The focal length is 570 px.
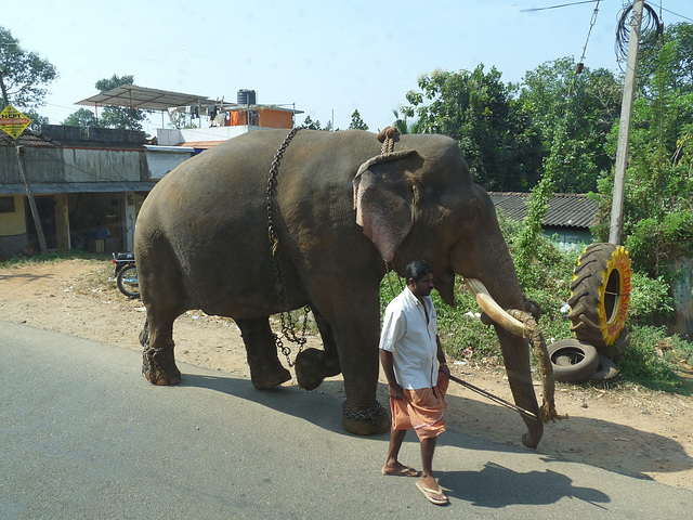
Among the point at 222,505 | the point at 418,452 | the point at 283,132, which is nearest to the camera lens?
the point at 222,505

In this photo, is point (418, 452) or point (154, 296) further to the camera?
point (154, 296)

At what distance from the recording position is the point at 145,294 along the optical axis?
561 centimetres

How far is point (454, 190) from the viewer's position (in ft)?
14.1

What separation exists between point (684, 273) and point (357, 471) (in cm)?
906

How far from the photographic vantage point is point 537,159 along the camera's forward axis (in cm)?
2195

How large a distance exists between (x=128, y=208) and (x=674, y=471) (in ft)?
56.6

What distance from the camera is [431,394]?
3629 millimetres

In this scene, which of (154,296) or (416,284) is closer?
(416,284)

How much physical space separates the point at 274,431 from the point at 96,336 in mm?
4338

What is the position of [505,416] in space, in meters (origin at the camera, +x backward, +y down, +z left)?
(-5.26, 1.44, -1.46)

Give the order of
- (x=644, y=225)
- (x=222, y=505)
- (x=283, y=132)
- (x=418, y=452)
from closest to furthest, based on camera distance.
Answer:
(x=222, y=505) < (x=418, y=452) < (x=283, y=132) < (x=644, y=225)

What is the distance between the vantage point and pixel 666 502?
11.9 ft

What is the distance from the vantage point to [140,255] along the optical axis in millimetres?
5492

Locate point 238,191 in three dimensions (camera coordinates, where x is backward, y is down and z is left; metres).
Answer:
(-4.74, -0.57, 0.89)

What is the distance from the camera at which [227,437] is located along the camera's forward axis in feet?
14.8

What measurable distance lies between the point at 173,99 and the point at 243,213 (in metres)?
22.4

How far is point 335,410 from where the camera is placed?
5.17m

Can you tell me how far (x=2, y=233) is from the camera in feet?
50.7

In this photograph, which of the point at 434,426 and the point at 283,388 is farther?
the point at 283,388

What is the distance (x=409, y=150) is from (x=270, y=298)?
1.75 meters

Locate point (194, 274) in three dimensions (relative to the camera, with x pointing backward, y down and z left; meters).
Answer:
(-5.05, 0.13, 1.34)

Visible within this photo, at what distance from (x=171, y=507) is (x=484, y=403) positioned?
3242 mm
